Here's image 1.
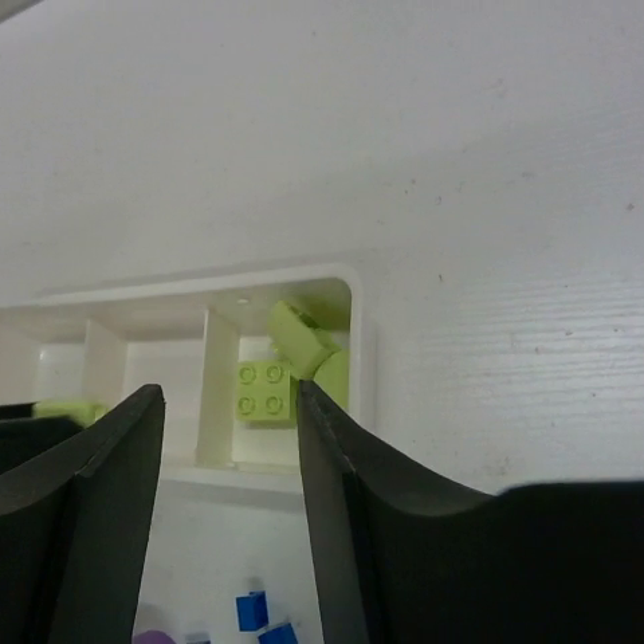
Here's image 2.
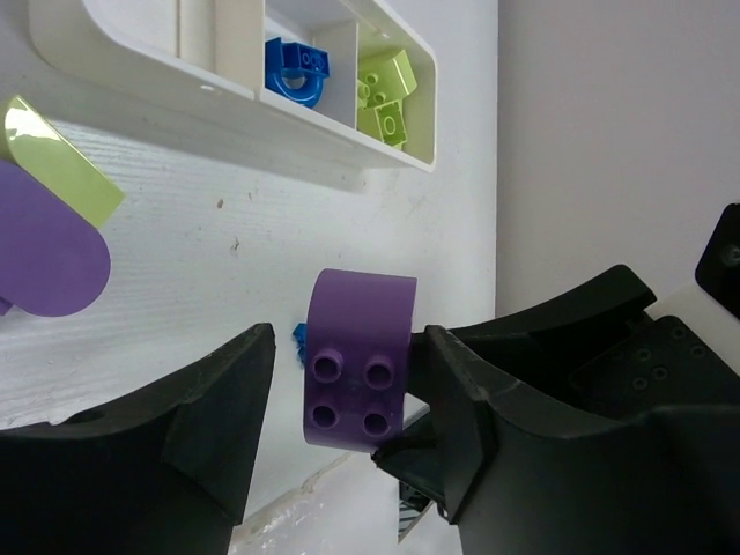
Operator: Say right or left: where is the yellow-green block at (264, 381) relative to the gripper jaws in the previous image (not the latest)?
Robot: right
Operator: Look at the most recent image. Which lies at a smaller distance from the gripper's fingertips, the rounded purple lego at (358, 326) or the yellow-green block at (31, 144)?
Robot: the rounded purple lego
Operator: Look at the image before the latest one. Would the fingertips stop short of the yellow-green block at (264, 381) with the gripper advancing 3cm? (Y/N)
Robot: Y
